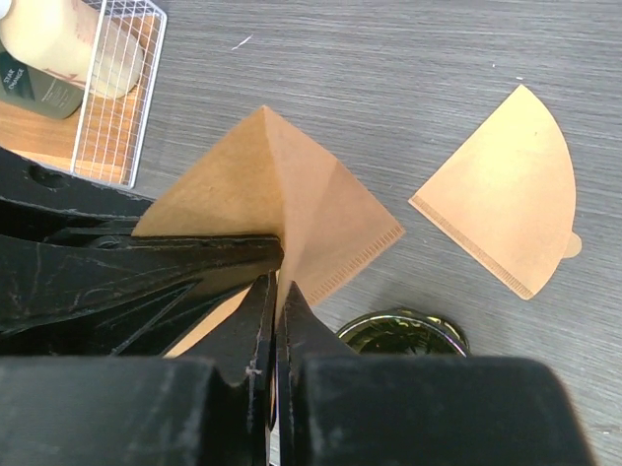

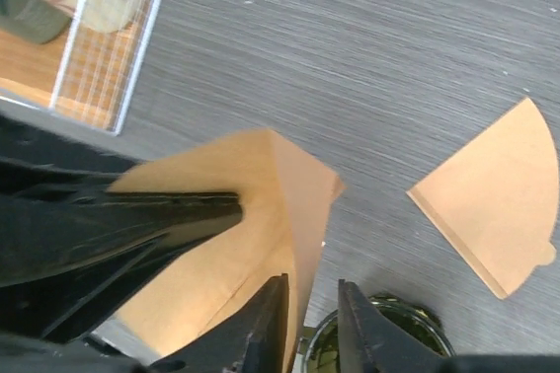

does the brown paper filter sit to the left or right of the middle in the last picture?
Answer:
right
